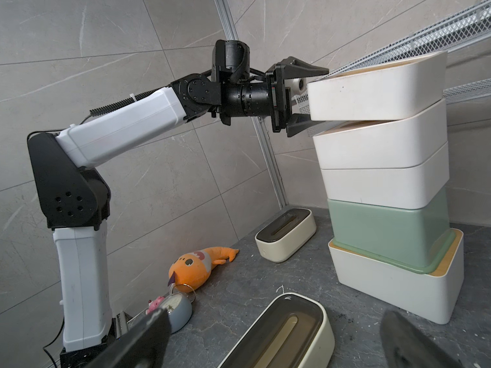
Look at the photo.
In the left-right direction, how far is the plain white box at pixel [390, 91] from the fingers? Answer in centimeters. -> Probably 13.6 centimeters to the right.
In the wrist-mounted camera's picture, how far above or below the tool's aim does the plain white box at pixel [390, 91] appear? Answer in centimeters. -> 7.5 centimeters up relative to the gripper axis.
Along the approach axis only, how far from the fingertips to the plain white box at pixel [390, 91]? Answer in centimeters. -> It's 23.3 centimeters.
